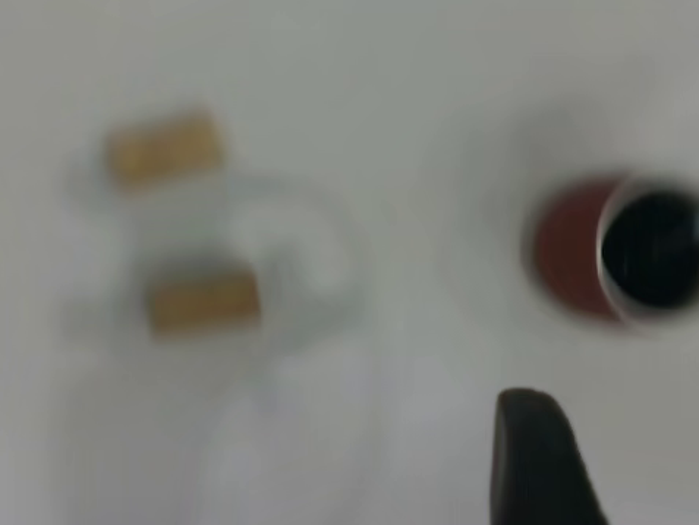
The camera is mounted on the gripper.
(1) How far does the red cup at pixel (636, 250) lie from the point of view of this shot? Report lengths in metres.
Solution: 0.510 metres
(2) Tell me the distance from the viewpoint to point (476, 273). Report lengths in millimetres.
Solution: 543 millimetres
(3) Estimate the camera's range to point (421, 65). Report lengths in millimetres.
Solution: 540 millimetres
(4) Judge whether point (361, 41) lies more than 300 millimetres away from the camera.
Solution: Yes
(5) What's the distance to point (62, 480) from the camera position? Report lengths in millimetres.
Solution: 509 millimetres
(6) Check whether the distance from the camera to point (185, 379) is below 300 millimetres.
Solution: No
